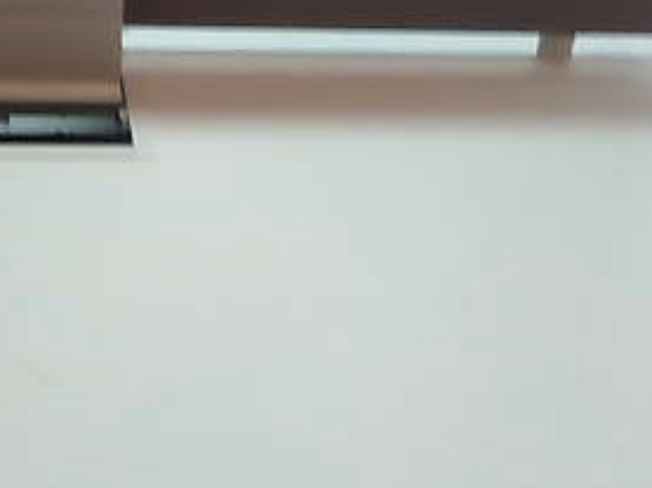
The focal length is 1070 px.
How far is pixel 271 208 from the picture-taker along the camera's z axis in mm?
558

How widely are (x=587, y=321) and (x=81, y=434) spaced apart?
0.238 meters

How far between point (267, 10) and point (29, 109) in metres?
0.176

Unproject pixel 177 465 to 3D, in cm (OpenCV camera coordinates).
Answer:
(-5.4, 8.0, 39.3)

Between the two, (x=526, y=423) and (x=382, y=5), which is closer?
(x=526, y=423)

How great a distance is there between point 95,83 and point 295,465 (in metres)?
0.342

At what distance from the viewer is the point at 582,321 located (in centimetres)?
51.0

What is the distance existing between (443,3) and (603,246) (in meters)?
0.232

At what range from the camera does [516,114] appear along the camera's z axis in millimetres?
700

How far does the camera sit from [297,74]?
715 millimetres

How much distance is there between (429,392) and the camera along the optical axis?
0.450 meters

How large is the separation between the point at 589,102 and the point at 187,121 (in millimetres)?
276

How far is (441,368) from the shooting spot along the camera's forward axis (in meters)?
0.465

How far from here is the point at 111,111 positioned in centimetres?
63.0

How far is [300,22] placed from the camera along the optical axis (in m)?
0.710

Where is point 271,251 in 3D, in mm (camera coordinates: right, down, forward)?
(-26, 4, 524)

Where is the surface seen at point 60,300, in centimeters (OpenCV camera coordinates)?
(-11.7, 2.6, 46.6)

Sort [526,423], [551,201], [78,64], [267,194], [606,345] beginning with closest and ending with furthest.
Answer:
[526,423] → [606,345] → [267,194] → [551,201] → [78,64]

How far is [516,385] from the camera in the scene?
0.463 metres

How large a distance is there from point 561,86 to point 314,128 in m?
0.202

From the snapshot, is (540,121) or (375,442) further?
(540,121)

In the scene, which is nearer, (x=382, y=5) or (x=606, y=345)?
(x=606, y=345)

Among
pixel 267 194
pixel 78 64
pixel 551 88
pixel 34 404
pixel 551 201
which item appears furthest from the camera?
pixel 551 88
